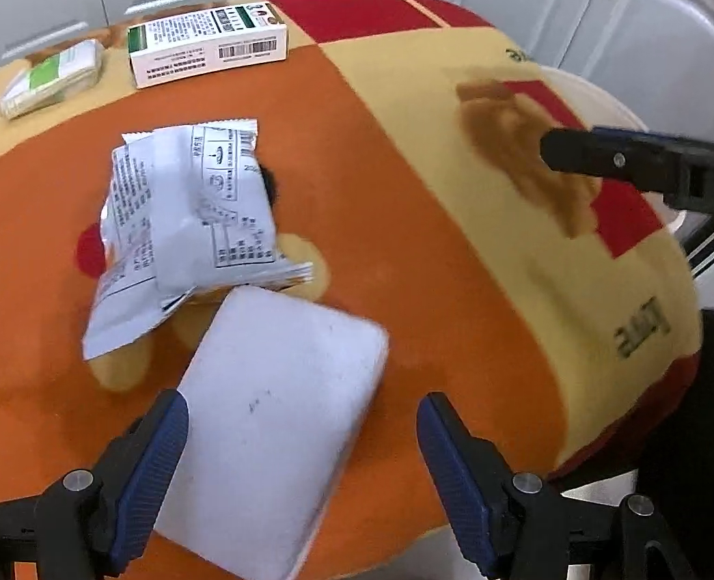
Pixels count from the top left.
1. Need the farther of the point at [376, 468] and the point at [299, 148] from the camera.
The point at [299, 148] is the farther one.
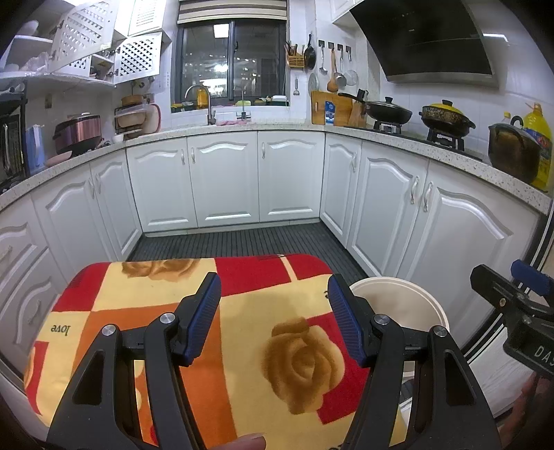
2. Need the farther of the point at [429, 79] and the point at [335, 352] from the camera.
The point at [429, 79] is the farther one.
